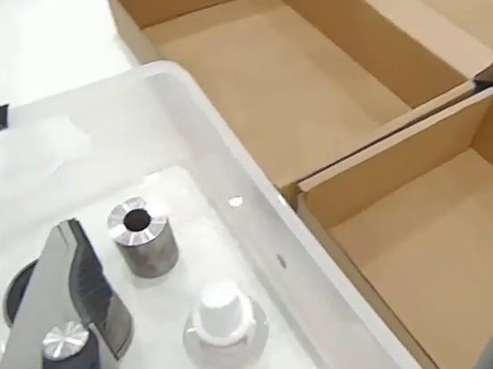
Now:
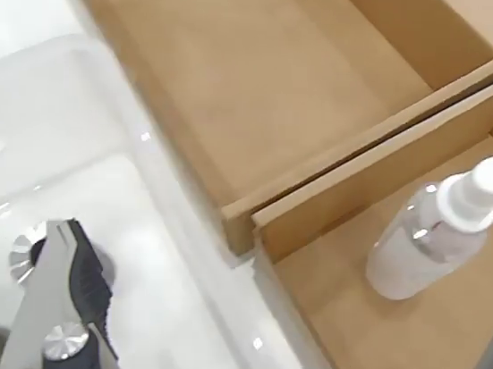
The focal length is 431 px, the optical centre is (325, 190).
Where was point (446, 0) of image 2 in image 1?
[426, 45]
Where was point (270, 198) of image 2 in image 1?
[308, 174]
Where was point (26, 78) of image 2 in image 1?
[124, 93]
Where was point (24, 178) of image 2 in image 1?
[102, 182]
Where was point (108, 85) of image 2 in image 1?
[189, 95]
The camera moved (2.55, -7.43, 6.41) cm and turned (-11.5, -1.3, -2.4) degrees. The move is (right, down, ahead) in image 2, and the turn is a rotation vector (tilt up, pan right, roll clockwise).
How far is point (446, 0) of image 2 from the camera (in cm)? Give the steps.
Match in image 1: (426, 45)
Lens distortion: small
With the camera's turn undone = (426, 45) rotated by (11.5, 1.3, 2.4) degrees = (455, -56)
Parallax in y = -56 − 0 = -56 px
Pixels from centre = -56 − 190 = -246 px
Depth = (focal length × move down − pixels from centre × move ahead) / parallax = (431 × (-7.43) − (-246) × 6.41) / (-56) = (-3202.33 − (-1576.86)) / (-56) = -1625.47 / (-56) = 29.0 cm
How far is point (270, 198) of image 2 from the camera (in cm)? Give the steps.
Match in image 1: (308, 174)
Lens distortion: small
With the camera's turn undone = (308, 174) rotated by (11.5, 1.3, 2.4) degrees = (320, 85)
Parallax in y = 85 − 198 = -113 px
Pixels from centre = 85 − 190 = -105 px
Depth = (focal length × move down − pixels from centre × move ahead) / parallax = (431 × (-7.43) − (-105) × 6.41) / (-113) = (-3202.33 − (-673.05)) / (-113) = -2529.28 / (-113) = 22.4 cm
